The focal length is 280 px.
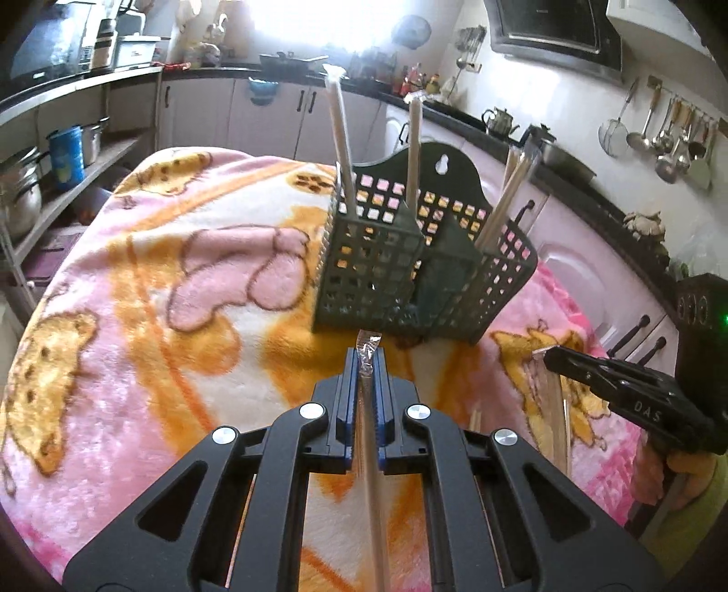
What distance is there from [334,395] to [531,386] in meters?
0.263

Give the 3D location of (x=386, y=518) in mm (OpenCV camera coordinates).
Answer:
(15, 146, 135)

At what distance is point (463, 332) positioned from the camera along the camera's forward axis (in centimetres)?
26.4

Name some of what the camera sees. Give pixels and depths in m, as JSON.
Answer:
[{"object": "pink blanket", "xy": [136, 283], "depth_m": 0.203}]

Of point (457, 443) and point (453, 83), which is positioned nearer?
point (457, 443)

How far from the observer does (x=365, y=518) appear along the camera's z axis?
0.436ft

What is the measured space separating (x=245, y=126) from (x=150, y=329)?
4.808 feet

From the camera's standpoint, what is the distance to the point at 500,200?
23.8 cm

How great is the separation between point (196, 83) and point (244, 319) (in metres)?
1.517

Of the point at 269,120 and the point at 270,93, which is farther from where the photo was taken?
the point at 269,120

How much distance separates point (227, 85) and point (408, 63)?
1.310m

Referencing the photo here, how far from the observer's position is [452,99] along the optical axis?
1.509 metres

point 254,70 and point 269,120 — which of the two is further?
point 269,120

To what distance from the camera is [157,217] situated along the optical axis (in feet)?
0.905

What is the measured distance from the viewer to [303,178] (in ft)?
1.497

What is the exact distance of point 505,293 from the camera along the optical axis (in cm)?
23.2

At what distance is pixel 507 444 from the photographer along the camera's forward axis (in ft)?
0.197

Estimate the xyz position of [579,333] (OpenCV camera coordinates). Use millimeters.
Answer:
(334, 67, 335)
